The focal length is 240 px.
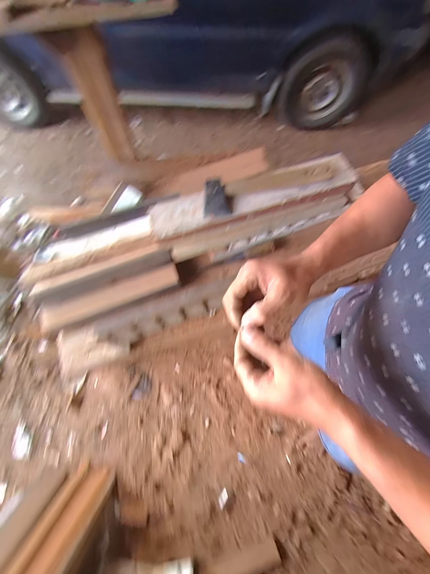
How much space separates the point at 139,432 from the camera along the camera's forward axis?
1179mm

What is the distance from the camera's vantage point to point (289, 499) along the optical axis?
3.602 ft

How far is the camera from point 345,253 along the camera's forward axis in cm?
34.2

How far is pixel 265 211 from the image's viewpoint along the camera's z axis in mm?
676

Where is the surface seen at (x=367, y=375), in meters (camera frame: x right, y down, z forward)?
(0.216, 0.126, 0.342)

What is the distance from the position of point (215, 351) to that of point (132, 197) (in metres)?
0.84

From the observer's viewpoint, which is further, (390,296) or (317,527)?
(317,527)

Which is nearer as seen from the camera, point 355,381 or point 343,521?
point 355,381

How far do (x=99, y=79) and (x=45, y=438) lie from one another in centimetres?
156.5

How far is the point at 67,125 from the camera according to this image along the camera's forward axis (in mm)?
2018

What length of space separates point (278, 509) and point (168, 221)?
4.305 feet

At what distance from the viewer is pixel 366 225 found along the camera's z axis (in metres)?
0.34

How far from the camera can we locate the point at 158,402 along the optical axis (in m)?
1.24

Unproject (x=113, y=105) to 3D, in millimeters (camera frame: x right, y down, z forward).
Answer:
(-405, -722, 963)

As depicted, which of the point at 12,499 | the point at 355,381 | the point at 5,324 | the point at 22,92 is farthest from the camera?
the point at 22,92

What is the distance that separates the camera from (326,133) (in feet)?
6.51

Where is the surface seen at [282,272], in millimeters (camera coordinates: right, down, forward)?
(82, -18, 295)

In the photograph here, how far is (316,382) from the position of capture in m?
0.25

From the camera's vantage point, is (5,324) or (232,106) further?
(232,106)

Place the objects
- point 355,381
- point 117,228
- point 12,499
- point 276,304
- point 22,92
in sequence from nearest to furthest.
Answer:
point 276,304 → point 355,381 → point 117,228 → point 12,499 → point 22,92

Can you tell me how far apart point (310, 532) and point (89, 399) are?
1176 mm

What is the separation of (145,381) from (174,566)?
701 millimetres

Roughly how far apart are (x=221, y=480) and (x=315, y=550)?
1.514 ft
